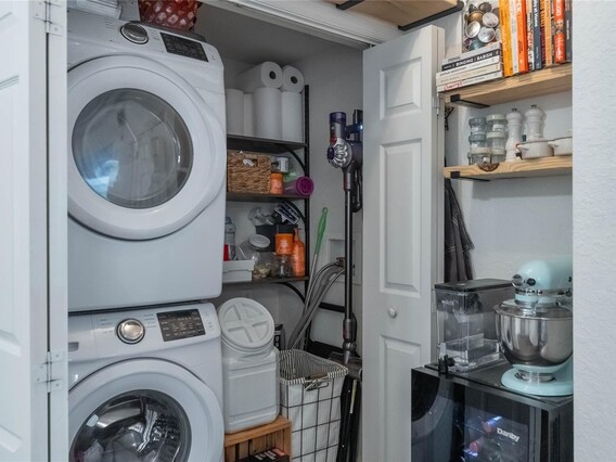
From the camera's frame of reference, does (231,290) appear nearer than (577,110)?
No

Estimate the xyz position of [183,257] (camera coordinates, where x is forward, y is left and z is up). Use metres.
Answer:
(1.93, 0.46, -0.10)

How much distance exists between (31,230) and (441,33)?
5.61 ft

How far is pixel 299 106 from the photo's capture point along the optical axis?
10.6ft

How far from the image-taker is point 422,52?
2.11 metres

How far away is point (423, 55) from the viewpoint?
6.92 feet

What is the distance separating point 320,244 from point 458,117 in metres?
1.23

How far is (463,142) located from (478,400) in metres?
1.10

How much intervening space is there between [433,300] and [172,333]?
1.03 metres

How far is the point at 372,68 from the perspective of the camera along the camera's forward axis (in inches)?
92.1

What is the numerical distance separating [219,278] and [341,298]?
45.1 inches

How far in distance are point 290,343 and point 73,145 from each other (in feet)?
6.01

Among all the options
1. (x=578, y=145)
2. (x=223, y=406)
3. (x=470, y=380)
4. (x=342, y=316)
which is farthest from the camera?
(x=342, y=316)

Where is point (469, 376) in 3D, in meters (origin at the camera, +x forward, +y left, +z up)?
(1.71, -0.54, -0.49)

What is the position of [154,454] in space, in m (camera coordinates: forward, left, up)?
(1.97, 0.58, -0.84)

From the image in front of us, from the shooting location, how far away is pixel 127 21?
6.48 ft

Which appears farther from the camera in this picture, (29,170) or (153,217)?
(153,217)

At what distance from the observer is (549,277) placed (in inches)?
60.3

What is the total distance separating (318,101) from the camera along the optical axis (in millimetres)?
3206

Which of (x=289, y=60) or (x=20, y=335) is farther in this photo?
(x=289, y=60)

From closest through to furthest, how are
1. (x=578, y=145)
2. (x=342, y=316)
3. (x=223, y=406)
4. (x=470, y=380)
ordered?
(x=578, y=145) → (x=470, y=380) → (x=223, y=406) → (x=342, y=316)

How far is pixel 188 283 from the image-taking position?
1.96m

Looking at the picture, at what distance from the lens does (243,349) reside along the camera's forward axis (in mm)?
2115
